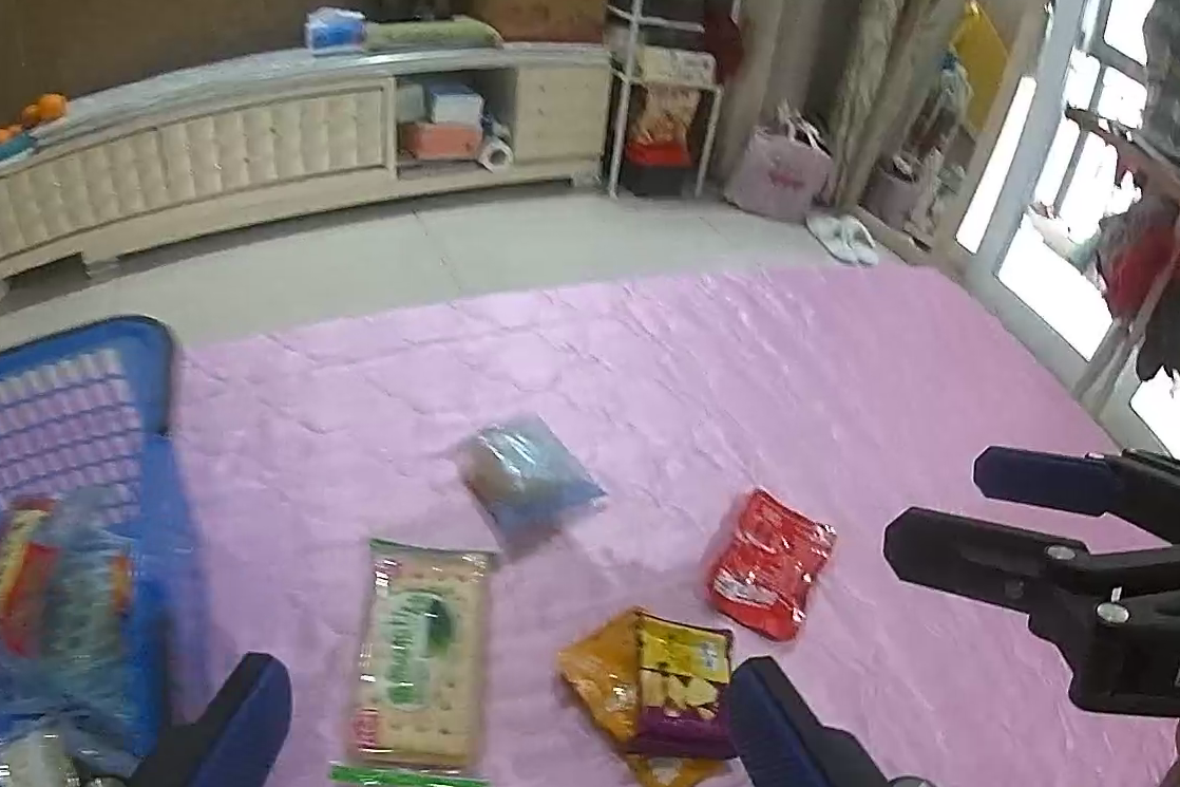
If the robot pushed the green cracker pack at (420,652) sideways toward the red pack at (768,563), would it push to the right or left, as seen by the camera?
a: right
b: left
=> a
To slip past the blue plastic basket at (20,399) without contact, should the gripper travel along the left or right part of the frame?
a: left
b: right
=> b
A horizontal scan of the image sees the red pack at (768,563) before the green cracker pack at (420,652). At which edge, left or right, does the scan finish?
a: right
b: left
=> b
